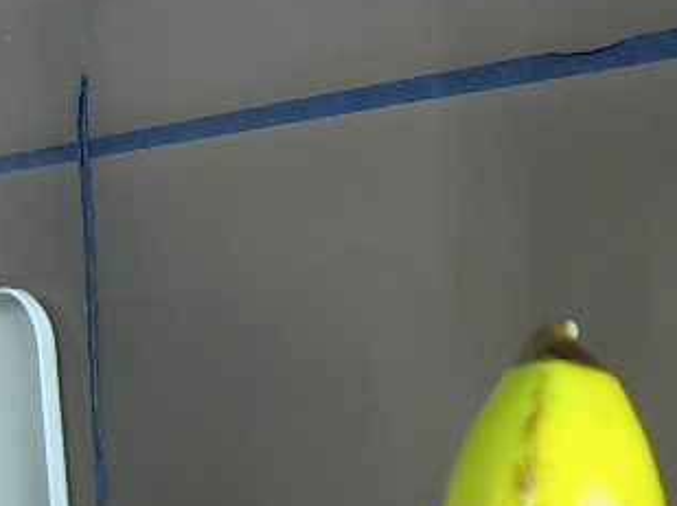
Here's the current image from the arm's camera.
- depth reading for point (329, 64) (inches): 17
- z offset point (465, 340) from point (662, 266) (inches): 2
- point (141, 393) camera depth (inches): 21
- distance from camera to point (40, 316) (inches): 23
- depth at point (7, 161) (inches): 24
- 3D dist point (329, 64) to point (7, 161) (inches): 10
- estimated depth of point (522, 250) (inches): 15
